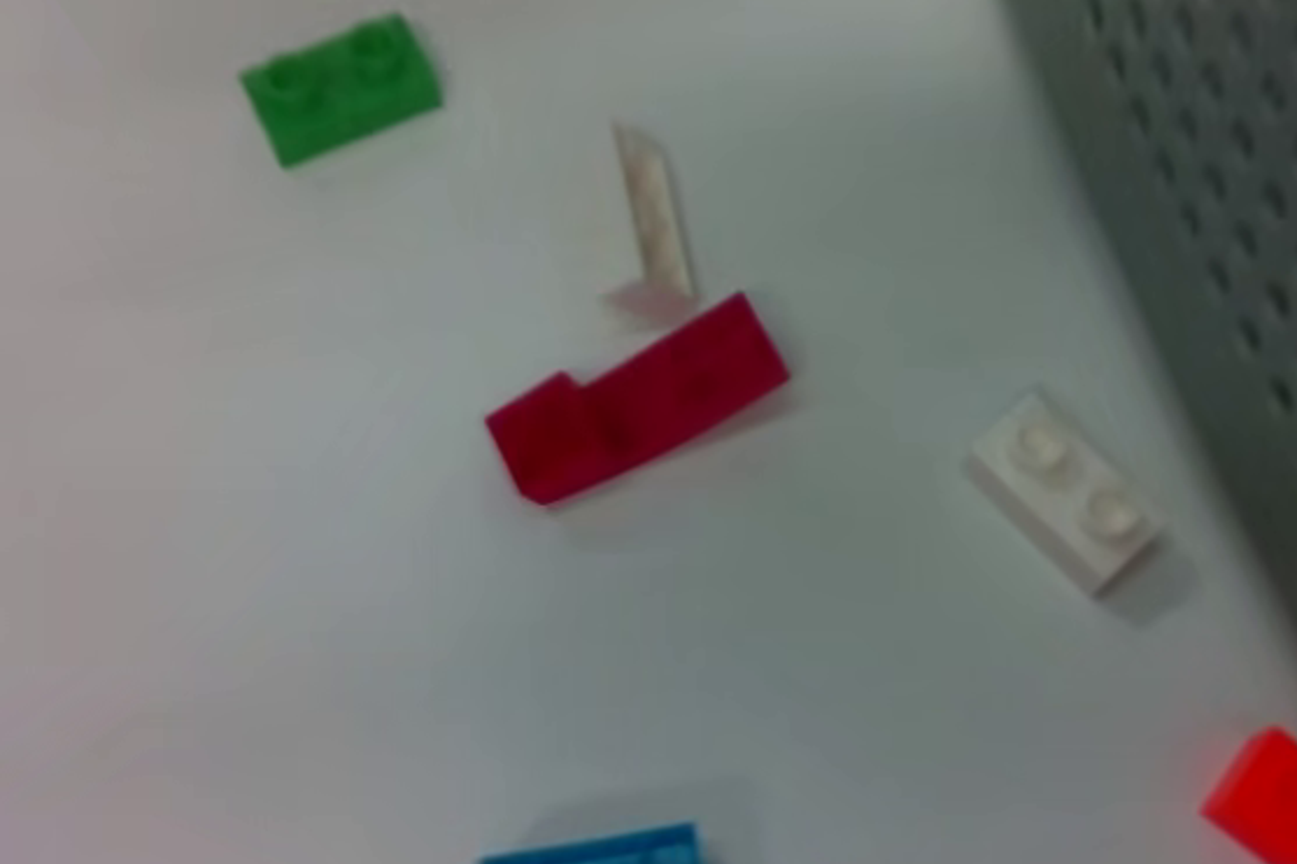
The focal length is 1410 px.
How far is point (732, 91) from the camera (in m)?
0.27
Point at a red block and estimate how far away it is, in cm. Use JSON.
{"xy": [1281, 799], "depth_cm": 21.4}
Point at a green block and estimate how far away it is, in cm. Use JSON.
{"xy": [334, 94], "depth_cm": 25.2}
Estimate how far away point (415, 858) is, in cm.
21.0
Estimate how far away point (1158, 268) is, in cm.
23.1
